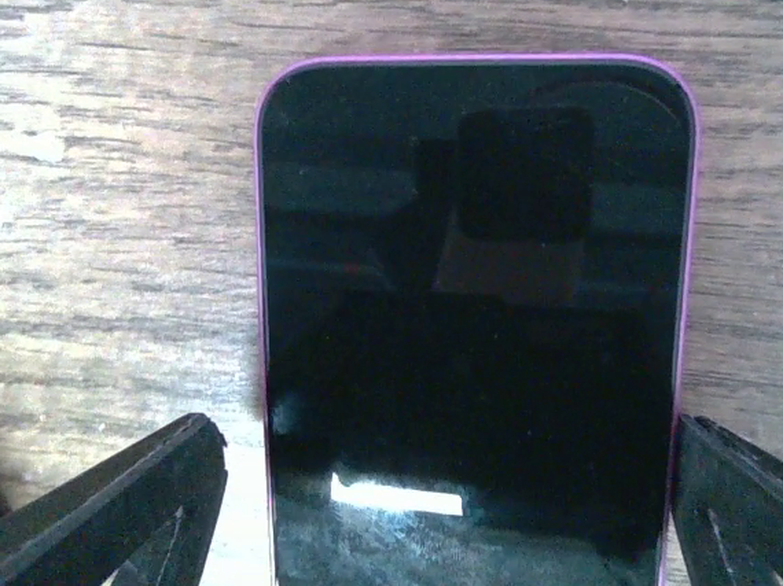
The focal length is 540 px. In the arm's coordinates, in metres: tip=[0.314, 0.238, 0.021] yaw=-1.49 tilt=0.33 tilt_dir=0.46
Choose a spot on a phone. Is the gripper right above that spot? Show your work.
Phone: at (477, 216)
Spot straight below the gripper: (445, 449)
Error right in the picture: about 0.005 m
Error up in the picture: about 0.042 m
Picture right, in the arm's axes = (cos(yaw), sin(yaw)) = (cos(-1.49), sin(-1.49)) = (0.081, -0.997)
Picture up, in the arm's axes = (-sin(yaw), cos(yaw)) = (0.997, 0.081)
Move = error right * picture right + error up * picture up = 0.005 * (0.081, -0.997) + 0.042 * (0.997, 0.081) = (0.042, -0.002) m
Goal = tip + move = (0.314, 0.238) + (0.042, -0.002) = (0.356, 0.236) m
Length of the move = sqrt(0.042^2 + (-0.002)^2) = 0.042 m
Lined up (within 0.02 m)? 0.042 >= 0.02, so no
